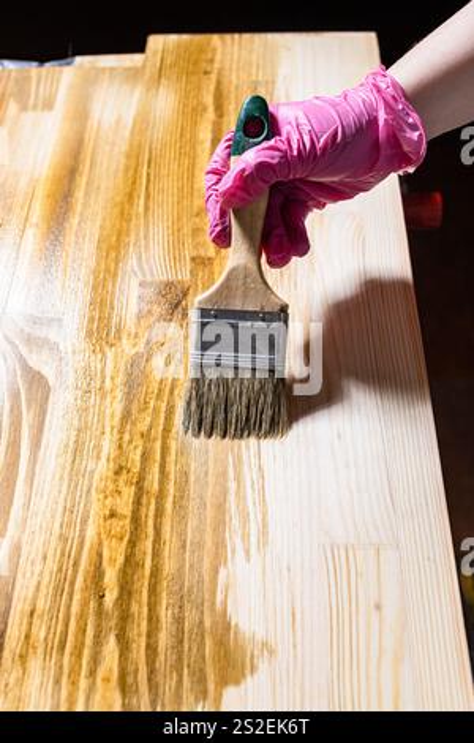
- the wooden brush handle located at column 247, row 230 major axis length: 14.9 cm.
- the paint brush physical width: 6.7 cm.
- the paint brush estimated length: 24.0 cm.
